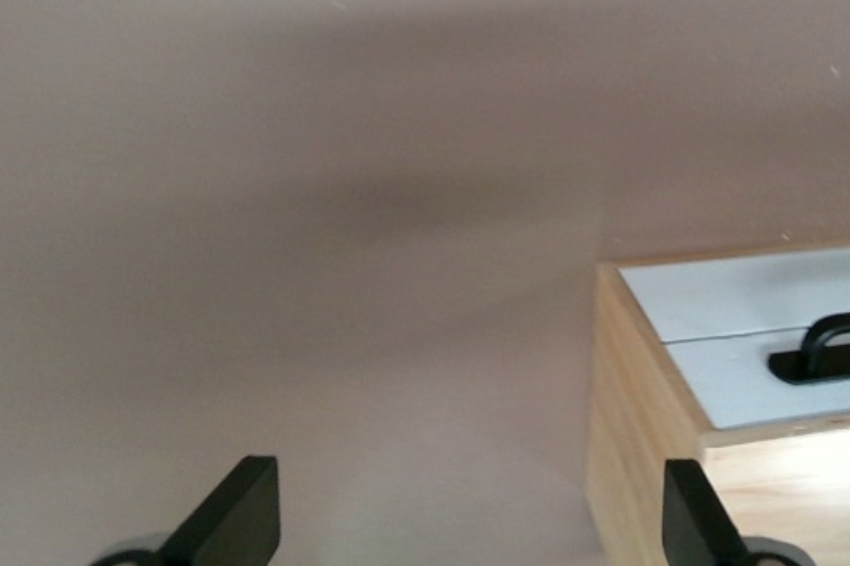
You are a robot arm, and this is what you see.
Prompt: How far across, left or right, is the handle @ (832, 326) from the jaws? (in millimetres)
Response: 199 mm right

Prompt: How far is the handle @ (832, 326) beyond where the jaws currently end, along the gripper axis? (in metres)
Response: approximately 0.225 m

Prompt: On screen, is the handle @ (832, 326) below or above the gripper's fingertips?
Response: above

